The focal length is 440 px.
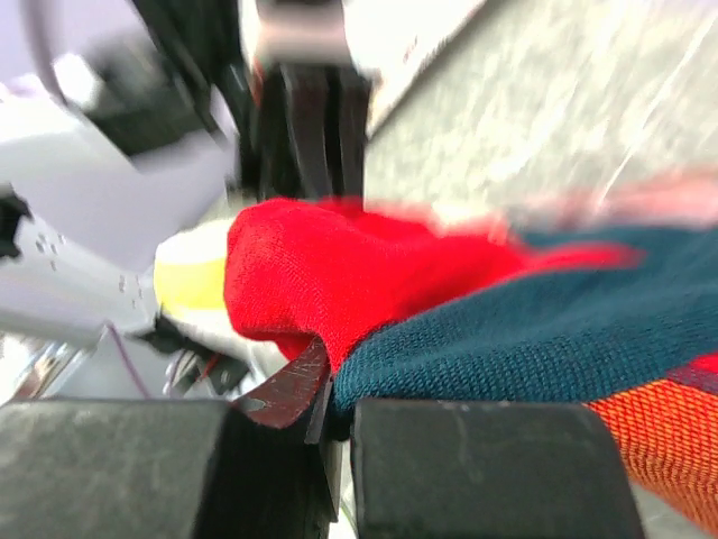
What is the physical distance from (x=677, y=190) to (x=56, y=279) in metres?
0.642

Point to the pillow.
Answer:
[192,281]

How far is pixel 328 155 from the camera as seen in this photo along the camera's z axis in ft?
0.793

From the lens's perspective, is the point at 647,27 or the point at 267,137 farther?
the point at 647,27

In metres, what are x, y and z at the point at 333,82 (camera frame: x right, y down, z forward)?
(-0.018, -0.095, 0.226)

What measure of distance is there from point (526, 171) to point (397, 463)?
0.587 metres

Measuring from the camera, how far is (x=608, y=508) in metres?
0.029

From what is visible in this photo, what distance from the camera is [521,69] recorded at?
63.8 centimetres

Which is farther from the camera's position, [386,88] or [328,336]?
[386,88]

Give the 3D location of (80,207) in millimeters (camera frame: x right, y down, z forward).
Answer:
(-505, -105, 765)

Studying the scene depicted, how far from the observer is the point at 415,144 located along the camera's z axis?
68.1cm

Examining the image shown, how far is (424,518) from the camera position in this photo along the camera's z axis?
29mm

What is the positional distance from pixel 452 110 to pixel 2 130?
54.8 cm

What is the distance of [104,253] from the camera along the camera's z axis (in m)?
0.839

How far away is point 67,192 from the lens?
743 mm

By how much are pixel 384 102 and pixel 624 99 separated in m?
0.330

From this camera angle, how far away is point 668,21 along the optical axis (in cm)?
54.5

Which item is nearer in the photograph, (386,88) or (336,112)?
(336,112)
